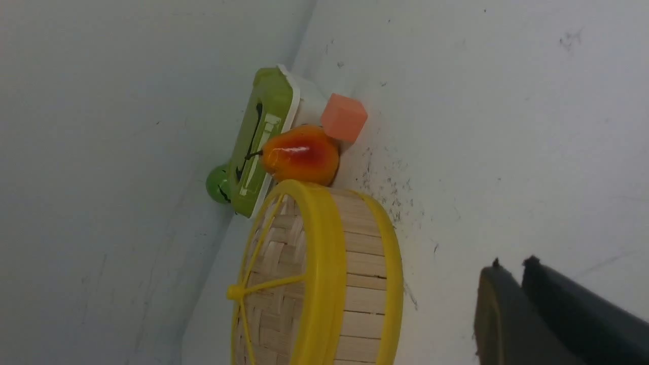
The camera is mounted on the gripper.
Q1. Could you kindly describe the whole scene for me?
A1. The photo shows a pale, lightly marked surface at a steep tilt, with a group of objects left of centre. There is a round woven item with yellow trim, a red and yellow fruit-like object, an orange-red block, a green object with a pale edge and a rounded green item. Dark gripper fingers reach in at the lower right, and much of the surface is empty.

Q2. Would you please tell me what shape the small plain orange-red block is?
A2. The small orange-red block looks like a cube.

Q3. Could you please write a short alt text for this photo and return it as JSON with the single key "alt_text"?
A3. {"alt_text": "A tilted view of several colourful objects grouped together on a pale surface, with dark gripper fingers at the lower edge."}

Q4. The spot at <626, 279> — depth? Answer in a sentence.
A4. The distance from the camera to the spot at <626, 279> is 214 millimetres.

